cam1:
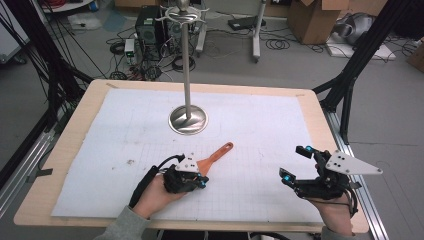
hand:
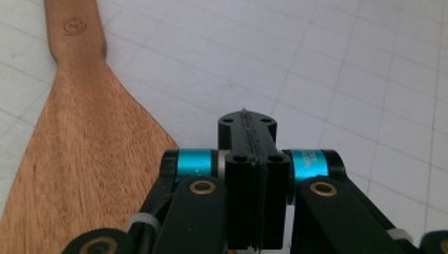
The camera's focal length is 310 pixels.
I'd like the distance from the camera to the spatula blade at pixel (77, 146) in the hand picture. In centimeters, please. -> Approximately 11.4 cm
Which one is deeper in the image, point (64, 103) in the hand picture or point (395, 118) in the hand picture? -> Point (395, 118) in the hand picture
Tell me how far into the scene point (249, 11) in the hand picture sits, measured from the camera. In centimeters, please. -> Approximately 17.2 cm
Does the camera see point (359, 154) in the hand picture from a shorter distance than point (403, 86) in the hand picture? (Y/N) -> Y
